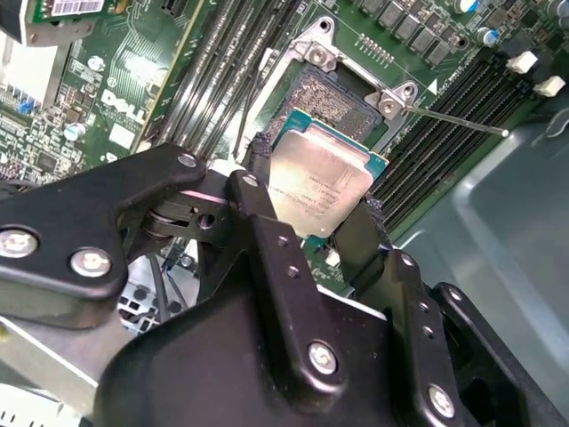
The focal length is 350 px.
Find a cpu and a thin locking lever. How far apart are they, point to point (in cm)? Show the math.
Cpu: at (323, 175), depth ≈ 14.2 cm
Thin locking lever: at (462, 120), depth ≈ 19.0 cm
Offset in the image plane ≈ 8.8 cm
Depth offset = 19.0 - 14.2 = 4.8 cm
Distance = sqrt(offset in the image plane^2 + depth offset^2) = sqrt(8.8^2 + 4.8^2) = 10.0 cm
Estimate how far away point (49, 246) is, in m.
0.06
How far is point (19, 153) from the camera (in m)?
0.22
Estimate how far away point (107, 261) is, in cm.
6.2
